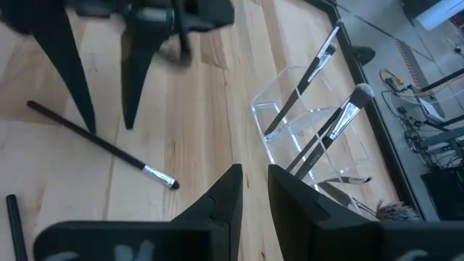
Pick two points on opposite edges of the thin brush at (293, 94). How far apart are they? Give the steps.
Real size ≈ 13.4 cm
Edge pixels: (264, 132), (332, 44)
Size in pixels = √((332 − 264)² + (132 − 44)²) = 111 px
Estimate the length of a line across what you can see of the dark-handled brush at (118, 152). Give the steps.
Real size ≈ 13.9 cm
Edge pixels: (29, 101), (178, 187)
Size in pixels = √((178 − 29)² + (187 − 101)²) = 172 px
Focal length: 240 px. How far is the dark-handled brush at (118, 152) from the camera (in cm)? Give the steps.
Distance = focal length × real size / size in pixels = 240 × 13.9 / 172 = 19.4 cm
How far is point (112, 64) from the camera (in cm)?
23.7
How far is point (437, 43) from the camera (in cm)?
385.6
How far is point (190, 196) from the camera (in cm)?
21.9
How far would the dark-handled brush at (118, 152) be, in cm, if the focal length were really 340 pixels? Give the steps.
Distance = focal length × real size / size in pixels = 340 × 13.9 / 172 = 27.5 cm
